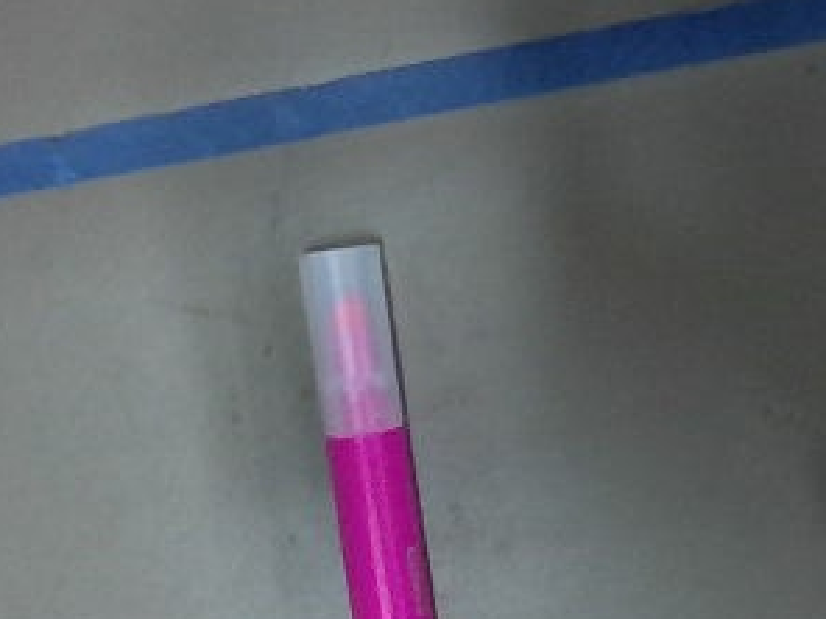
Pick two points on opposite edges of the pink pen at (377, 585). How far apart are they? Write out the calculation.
Actual size ≈ 1.5 cm
Edge pixels: (350, 590), (427, 578)
Size in the image = √((427 − 350)² + (590 − 578)²) = 78 px
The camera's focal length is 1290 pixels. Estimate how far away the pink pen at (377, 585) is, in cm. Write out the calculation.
Distance from the camera = focal length × actual size / size in the image = 1290 × 1.5 / 78 = 24.8 cm
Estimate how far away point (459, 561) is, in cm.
25.7
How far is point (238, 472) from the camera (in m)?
0.257
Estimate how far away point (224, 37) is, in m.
0.246
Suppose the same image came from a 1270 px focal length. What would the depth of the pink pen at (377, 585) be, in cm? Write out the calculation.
Distance from the camera = focal length × actual size / size in the image = 1270 × 1.5 / 78 = 24.4 cm
